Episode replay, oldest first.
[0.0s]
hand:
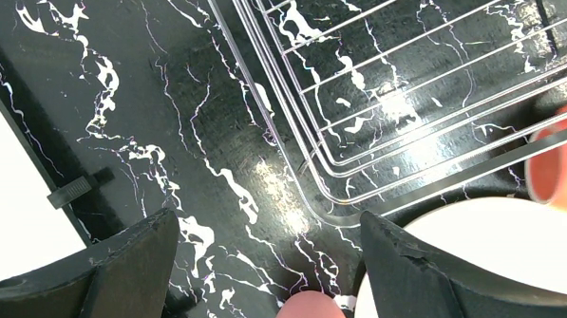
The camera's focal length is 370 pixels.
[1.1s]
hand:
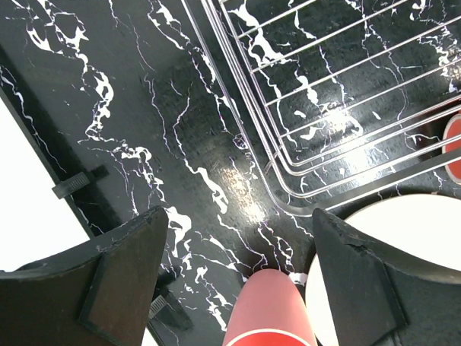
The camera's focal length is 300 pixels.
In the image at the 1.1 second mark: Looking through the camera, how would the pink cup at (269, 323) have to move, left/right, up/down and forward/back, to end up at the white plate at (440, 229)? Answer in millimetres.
right by 169, up by 56, forward by 67
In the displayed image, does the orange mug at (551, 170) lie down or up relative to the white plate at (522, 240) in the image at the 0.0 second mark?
up
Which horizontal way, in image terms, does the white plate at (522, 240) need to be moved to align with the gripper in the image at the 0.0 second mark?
left
